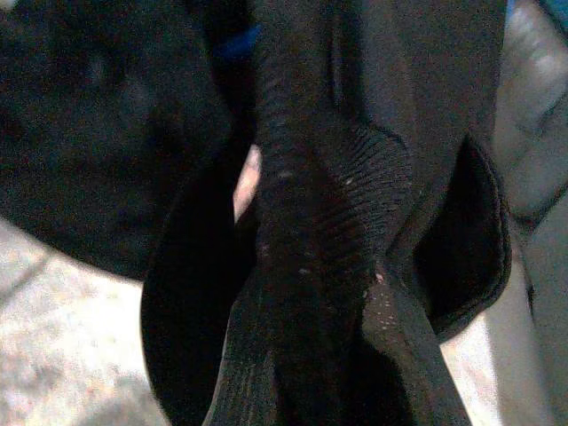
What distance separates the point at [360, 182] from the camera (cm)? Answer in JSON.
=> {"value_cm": 7.0}
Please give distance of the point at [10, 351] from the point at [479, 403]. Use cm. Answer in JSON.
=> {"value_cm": 98.2}
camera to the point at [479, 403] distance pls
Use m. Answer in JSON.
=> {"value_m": 0.751}
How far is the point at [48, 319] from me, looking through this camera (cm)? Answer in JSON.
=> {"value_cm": 77.7}
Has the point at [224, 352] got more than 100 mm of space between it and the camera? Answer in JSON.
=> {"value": false}
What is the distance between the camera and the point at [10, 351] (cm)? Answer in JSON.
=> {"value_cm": 73.3}
